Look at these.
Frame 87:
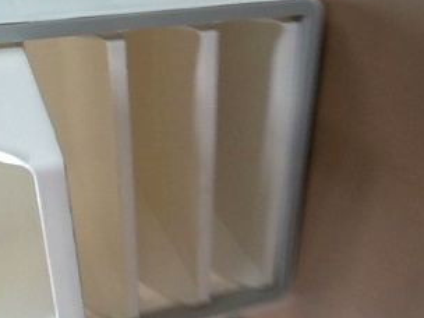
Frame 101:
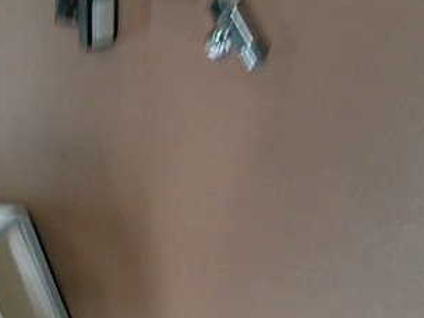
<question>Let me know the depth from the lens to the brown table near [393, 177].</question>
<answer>16.1 in</answer>
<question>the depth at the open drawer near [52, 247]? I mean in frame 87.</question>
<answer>8.9 in</answer>
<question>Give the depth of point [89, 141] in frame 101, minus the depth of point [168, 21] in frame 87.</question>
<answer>7.8 in</answer>
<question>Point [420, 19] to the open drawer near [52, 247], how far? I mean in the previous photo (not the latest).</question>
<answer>9.7 in</answer>
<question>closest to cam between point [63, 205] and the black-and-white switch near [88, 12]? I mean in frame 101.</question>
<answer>the black-and-white switch near [88, 12]</answer>
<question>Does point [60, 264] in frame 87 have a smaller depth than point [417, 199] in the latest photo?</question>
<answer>yes</answer>
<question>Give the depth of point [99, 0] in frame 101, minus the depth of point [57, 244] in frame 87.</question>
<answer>8.8 in</answer>
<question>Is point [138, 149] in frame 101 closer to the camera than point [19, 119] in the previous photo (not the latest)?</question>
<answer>no</answer>
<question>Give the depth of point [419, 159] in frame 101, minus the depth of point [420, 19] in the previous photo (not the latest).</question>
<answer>2.7 in</answer>
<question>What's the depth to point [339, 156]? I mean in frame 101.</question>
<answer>16.7 in</answer>
